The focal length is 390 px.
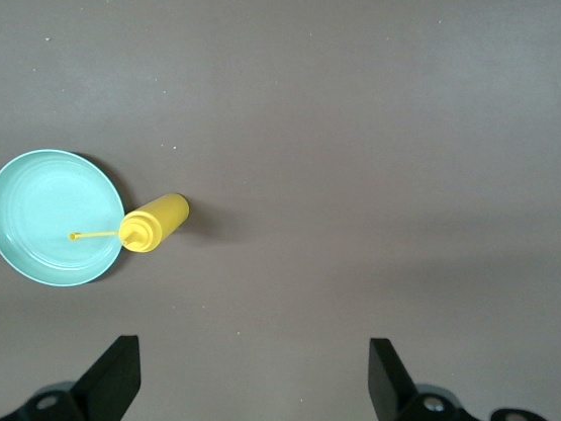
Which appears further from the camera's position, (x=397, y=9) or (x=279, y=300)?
(x=279, y=300)

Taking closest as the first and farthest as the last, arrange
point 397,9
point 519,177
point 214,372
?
point 397,9
point 519,177
point 214,372

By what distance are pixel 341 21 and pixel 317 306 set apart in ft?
1.332

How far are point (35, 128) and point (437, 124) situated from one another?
56.8cm

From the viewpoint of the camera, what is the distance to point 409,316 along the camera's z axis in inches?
23.39

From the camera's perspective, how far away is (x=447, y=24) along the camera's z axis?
51.5 cm

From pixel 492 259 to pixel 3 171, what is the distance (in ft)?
2.338

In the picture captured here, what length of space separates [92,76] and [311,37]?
1.009ft

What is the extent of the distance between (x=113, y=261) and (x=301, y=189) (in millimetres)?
288

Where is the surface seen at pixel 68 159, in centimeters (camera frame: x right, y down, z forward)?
(-29.8, -7.2, 54.7)

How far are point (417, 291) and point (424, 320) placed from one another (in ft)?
0.156

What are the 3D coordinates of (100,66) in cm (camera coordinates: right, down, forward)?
(-24.8, -19.9, 53.6)

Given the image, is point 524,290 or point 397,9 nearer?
point 397,9

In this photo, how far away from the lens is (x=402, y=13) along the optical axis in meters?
0.514

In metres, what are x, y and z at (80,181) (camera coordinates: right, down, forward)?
(-0.287, -0.041, 0.561)

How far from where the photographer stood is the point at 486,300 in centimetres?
58.6

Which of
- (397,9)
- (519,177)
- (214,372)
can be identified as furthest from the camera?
(214,372)

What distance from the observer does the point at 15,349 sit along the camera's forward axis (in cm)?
62.3

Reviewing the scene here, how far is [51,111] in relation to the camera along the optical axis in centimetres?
55.0

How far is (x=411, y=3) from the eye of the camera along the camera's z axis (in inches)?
20.13

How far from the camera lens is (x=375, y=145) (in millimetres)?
547

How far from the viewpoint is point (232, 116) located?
1.784 ft

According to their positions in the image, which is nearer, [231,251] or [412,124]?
[412,124]
